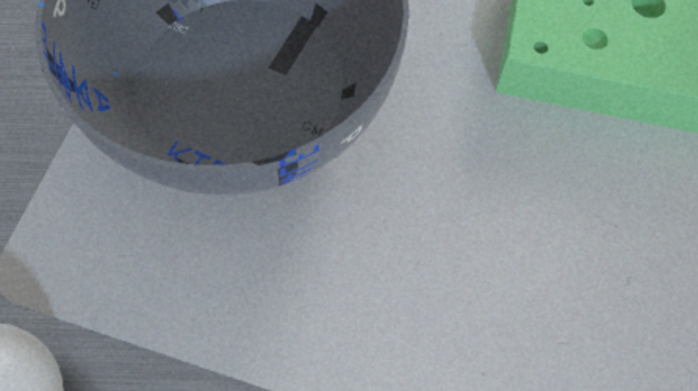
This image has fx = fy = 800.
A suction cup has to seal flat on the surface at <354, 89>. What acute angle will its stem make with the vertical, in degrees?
Roughly 49°
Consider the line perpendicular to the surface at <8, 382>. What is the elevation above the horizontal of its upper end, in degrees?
Roughly 52°
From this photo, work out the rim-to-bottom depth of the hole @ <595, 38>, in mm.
Roughly 4 mm
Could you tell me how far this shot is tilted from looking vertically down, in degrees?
Roughly 24°
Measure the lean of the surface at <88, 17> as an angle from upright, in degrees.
Roughly 21°
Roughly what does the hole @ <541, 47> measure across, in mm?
Roughly 5 mm
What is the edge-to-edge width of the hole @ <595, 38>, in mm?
Roughly 10 mm
